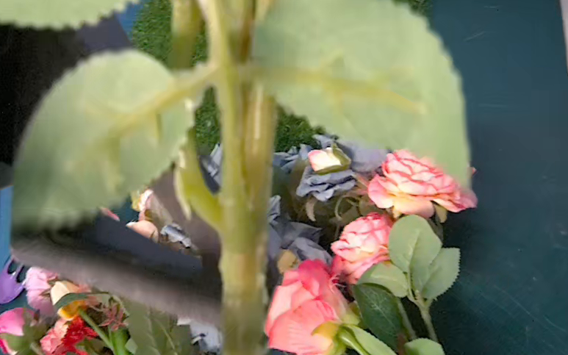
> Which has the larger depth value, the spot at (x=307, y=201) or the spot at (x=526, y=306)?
spot at (x=307, y=201)
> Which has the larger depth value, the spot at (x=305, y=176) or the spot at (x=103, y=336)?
spot at (x=103, y=336)
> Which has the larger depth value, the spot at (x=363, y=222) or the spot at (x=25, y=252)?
spot at (x=363, y=222)
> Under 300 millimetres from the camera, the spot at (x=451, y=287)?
No
